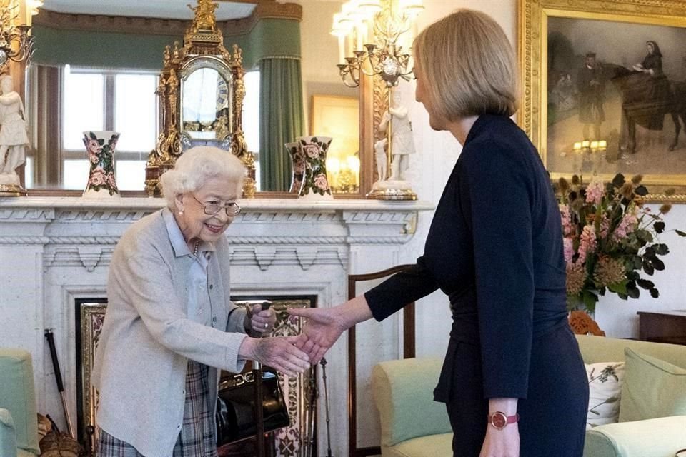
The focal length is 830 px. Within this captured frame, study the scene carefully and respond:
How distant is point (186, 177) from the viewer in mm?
2373

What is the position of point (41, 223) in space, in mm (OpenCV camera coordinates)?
(-1421, -25, 3922)

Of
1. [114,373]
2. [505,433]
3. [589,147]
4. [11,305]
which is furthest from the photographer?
[589,147]

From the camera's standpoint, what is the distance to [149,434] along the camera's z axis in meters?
2.22

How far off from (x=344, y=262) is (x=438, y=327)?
2.16 ft

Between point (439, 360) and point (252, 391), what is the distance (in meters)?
1.26

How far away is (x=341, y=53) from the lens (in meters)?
4.36

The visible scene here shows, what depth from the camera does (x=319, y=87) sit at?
435cm

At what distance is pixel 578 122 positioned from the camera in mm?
4789

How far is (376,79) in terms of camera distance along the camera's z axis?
14.4 feet

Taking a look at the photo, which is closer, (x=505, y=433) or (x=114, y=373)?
(x=505, y=433)

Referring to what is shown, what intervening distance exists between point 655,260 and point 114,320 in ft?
9.58

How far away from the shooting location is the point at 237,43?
426 cm

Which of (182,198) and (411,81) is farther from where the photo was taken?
(411,81)

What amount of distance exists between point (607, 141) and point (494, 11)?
1.01 m

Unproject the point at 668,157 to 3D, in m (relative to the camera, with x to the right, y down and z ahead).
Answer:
(1.93, -0.42, 4.95)

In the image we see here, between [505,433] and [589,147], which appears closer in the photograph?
[505,433]

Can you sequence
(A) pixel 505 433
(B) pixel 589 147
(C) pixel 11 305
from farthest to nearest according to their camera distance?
1. (B) pixel 589 147
2. (C) pixel 11 305
3. (A) pixel 505 433

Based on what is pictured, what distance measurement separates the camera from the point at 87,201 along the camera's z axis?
387 centimetres

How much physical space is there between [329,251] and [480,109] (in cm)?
274

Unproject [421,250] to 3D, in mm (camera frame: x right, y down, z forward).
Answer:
(419, 117, 4465)

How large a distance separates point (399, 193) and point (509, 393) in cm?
279

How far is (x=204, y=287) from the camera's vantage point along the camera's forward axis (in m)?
2.44
